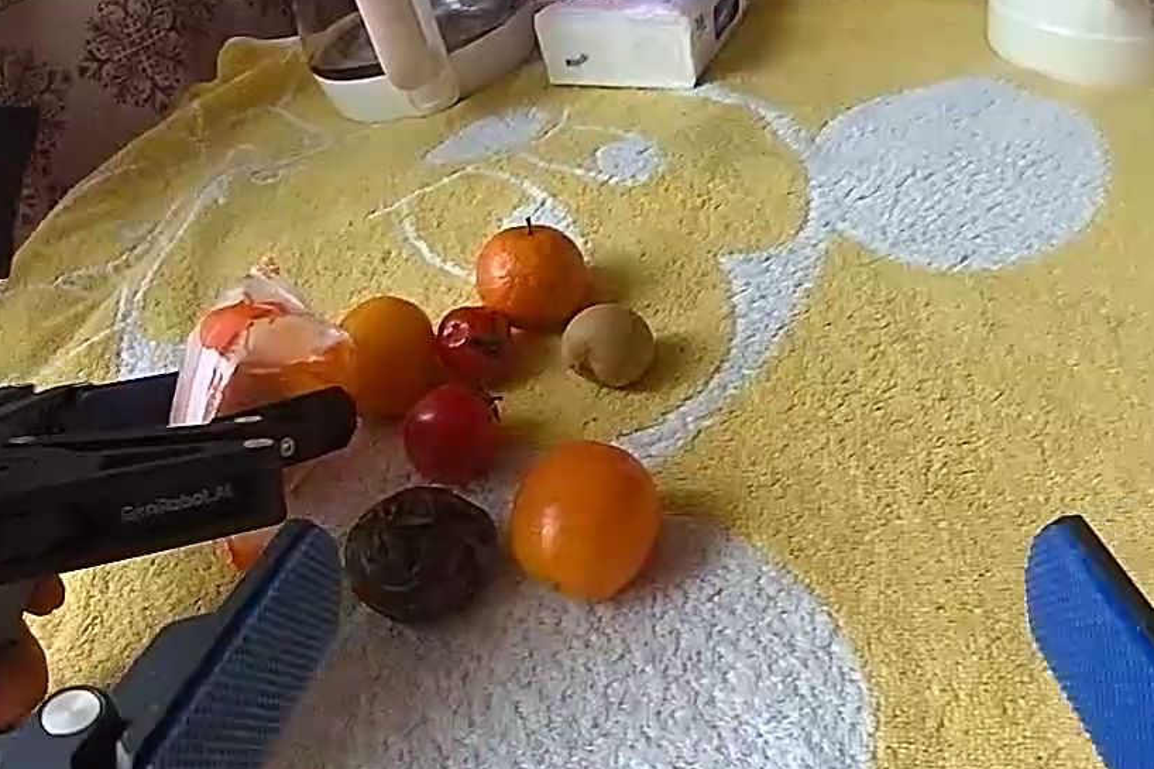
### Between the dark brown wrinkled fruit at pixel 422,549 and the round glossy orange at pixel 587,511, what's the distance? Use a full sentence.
The distance from the dark brown wrinkled fruit at pixel 422,549 to the round glossy orange at pixel 587,511 is 1.8 inches.

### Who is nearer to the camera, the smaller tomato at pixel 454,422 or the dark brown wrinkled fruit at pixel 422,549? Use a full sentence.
Between the smaller tomato at pixel 454,422 and the dark brown wrinkled fruit at pixel 422,549, the lens is nearest to the dark brown wrinkled fruit.

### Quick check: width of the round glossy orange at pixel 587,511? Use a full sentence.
The breadth of the round glossy orange at pixel 587,511 is about 1.5 inches.

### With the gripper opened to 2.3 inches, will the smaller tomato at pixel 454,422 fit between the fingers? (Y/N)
Y

